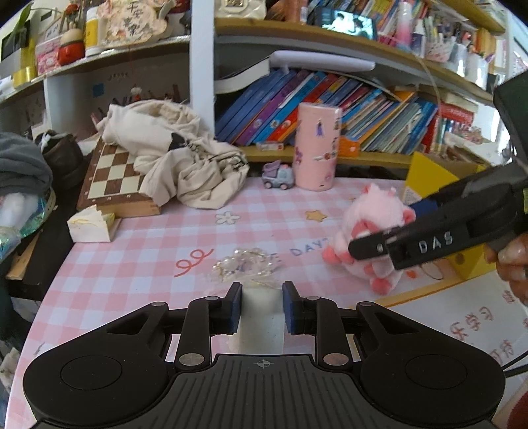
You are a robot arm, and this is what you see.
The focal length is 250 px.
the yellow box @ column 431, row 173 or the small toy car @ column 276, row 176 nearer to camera The yellow box.
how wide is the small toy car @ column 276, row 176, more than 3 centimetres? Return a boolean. True
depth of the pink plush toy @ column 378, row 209 ~18.3 centimetres.
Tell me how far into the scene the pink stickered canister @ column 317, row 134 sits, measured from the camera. ~41.1 centimetres.
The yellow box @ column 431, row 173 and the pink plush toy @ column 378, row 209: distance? ~25.9 centimetres.
